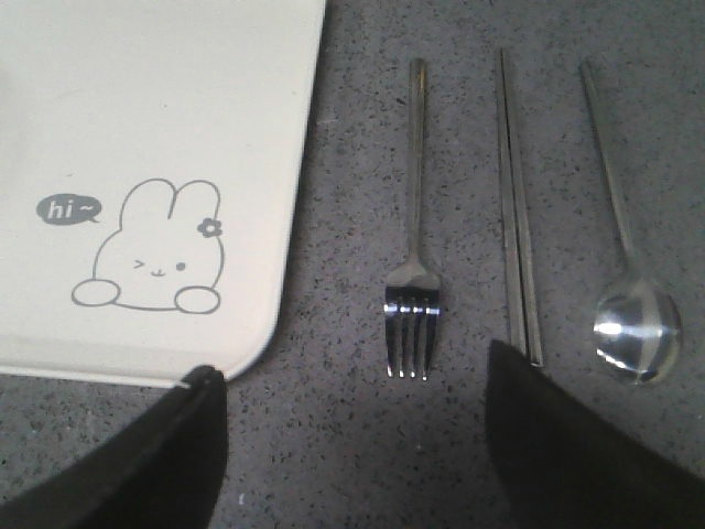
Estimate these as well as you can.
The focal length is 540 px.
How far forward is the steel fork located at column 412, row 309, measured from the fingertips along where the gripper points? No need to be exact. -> 12 cm in the pointing direction.
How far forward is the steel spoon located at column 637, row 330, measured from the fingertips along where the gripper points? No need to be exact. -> 11 cm in the pointing direction.
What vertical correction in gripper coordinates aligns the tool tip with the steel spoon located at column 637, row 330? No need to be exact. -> It's 4 cm down in the gripper's frame.
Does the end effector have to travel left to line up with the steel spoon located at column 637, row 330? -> nope
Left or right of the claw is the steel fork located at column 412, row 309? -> Right for the steel fork located at column 412, row 309.
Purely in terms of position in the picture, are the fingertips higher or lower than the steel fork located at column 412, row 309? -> In the picture, the fingertips appear lower than the steel fork located at column 412, row 309.
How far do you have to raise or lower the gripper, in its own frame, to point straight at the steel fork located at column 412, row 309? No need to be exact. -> Go 4 cm down.
